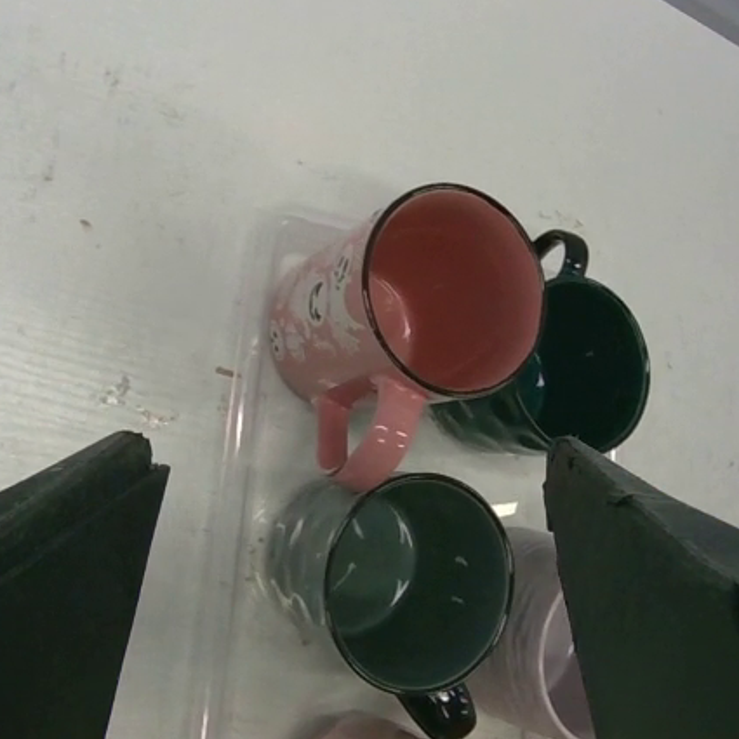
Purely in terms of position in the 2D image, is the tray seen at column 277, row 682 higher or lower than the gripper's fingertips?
lower
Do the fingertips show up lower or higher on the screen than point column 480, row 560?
higher
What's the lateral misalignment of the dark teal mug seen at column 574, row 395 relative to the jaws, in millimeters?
114 mm to the right
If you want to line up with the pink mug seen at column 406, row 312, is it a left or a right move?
right
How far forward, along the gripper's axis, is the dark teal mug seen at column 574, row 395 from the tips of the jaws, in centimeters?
17.0 cm
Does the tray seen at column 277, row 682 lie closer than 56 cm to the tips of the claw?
yes
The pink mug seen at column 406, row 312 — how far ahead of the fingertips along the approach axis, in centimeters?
20.0 cm
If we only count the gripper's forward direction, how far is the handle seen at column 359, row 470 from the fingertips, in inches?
2.8 in
